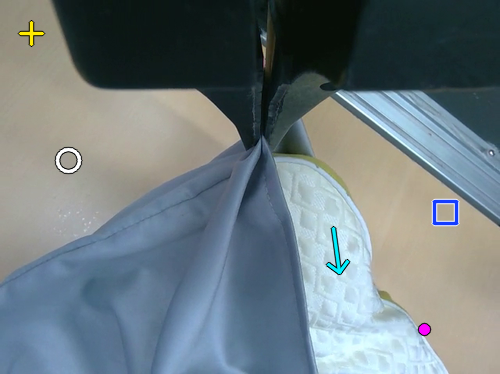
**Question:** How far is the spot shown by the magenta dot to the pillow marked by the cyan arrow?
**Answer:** Around 27.4 cm.

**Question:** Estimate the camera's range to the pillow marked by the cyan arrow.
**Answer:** About 17.5 cm from the camera.

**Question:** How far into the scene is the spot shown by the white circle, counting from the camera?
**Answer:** Depth: 29.4 cm.

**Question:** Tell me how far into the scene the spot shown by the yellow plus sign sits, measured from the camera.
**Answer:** 30.5 cm or so.

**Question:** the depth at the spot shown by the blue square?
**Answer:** That's 40.1 cm.

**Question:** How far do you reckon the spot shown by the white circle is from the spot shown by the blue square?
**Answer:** Around 44.7 cm.

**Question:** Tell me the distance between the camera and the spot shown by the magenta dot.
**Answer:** Somewhere near 36.2 cm.

